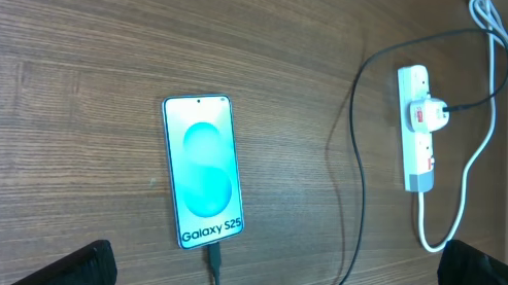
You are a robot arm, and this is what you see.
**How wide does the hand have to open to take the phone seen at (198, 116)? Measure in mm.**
68 millimetres

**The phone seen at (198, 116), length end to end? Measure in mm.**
146 millimetres

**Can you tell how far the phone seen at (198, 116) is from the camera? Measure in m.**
0.328 metres

